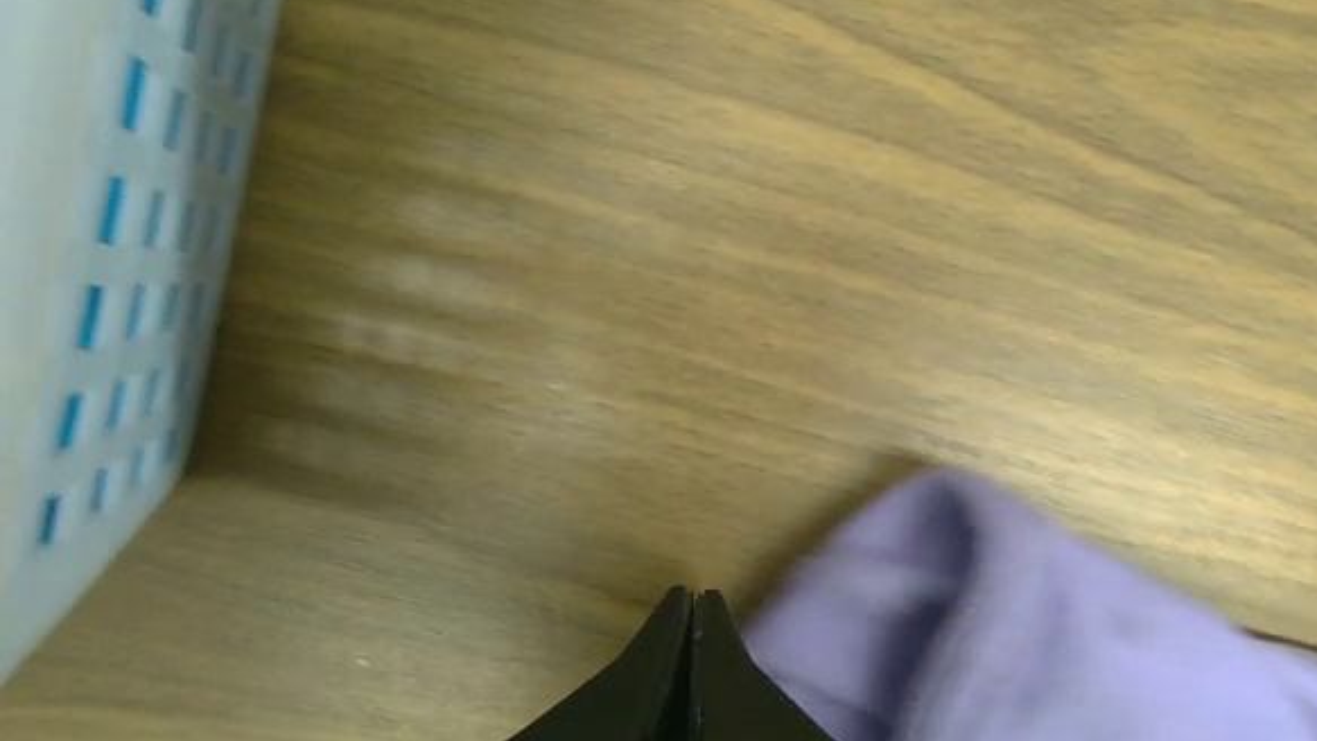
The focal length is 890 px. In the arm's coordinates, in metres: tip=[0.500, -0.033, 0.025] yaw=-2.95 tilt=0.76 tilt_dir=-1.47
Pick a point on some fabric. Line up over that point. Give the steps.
Fabric: pixel (952, 631)
Where the gripper would land: (692, 586)
Error right in the image ~ 0.044 m
Error up in the image ~ -0.008 m
Image right, in the arm's axes = (cos(yaw), sin(yaw)) = (cos(-2.95), sin(-2.95)) = (-0.982, -0.190)
Image up, in the arm's axes = (-sin(yaw), cos(yaw)) = (0.190, -0.982)
Move = error right * image right + error up * image up = 0.044 * (-0.982, -0.190) + (-0.008) * (0.190, -0.982) = (-0.045, -0.001) m
Goal = tip + move = (0.500, -0.033) + (-0.045, -0.001) = (0.455, -0.034) m
Distance to move = sqrt((-0.045)**2 + (-0.001)**2) = 0.045 m
Lined up before the move (within 0.02 m)? 0.045 >= 0.02, so no
